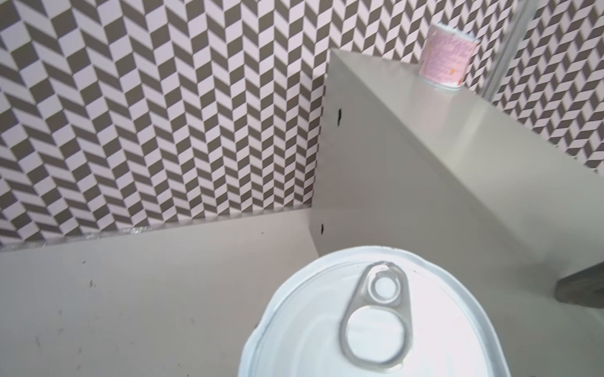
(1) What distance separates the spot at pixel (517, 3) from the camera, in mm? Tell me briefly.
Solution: From the viewpoint of this photo, the spot at pixel (517, 3) is 613 mm away.
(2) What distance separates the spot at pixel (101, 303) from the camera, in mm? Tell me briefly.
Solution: From the viewpoint of this photo, the spot at pixel (101, 303) is 483 mm away.
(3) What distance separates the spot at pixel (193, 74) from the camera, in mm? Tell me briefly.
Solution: From the viewpoint of this photo, the spot at pixel (193, 74) is 535 mm away.
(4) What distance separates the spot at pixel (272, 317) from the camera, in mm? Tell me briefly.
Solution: From the viewpoint of this photo, the spot at pixel (272, 317) is 82 mm away.
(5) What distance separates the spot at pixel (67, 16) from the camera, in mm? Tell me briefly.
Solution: From the viewpoint of this photo, the spot at pixel (67, 16) is 475 mm away.
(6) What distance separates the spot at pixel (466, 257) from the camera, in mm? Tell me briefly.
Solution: From the viewpoint of this photo, the spot at pixel (466, 257) is 189 mm away.
